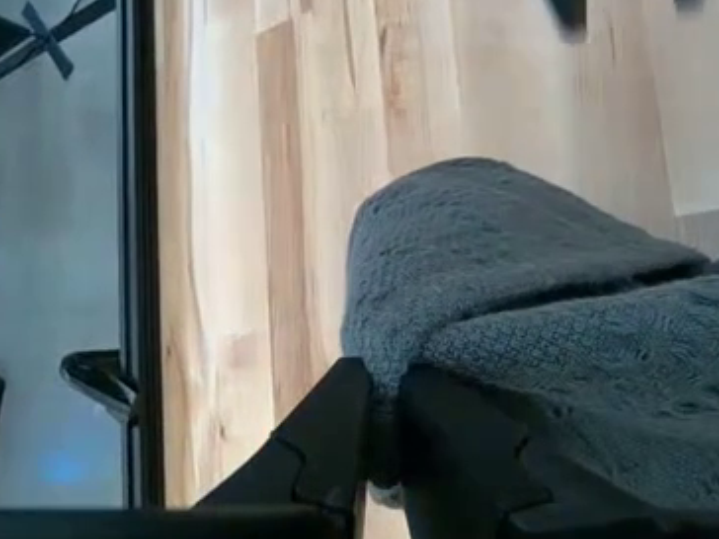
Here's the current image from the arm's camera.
> distance the spot at pixel column 46, row 283 and the spot at pixel column 686, row 374
(in inches)
91 in.
> distance the spot at pixel column 305, row 259 and the spot at pixel column 571, row 348
(in inches)
11 in.
> distance the spot at pixel column 471, row 530 and the spot at pixel column 56, row 427
(in inches)
89 in.
> Between the spot at pixel column 46, row 283 and the spot at pixel column 510, row 364, which is at greater depth?
The spot at pixel column 46, row 283.
> Find the depth of the spot at pixel column 686, row 374. (in inches)
4 in.
> Guess how far the spot at pixel column 571, row 348 is from the lens. (in inches)
4 in.
> Compare the depth of the spot at pixel column 471, row 530 and the spot at pixel column 56, row 427. Which is farther?
The spot at pixel column 56, row 427.
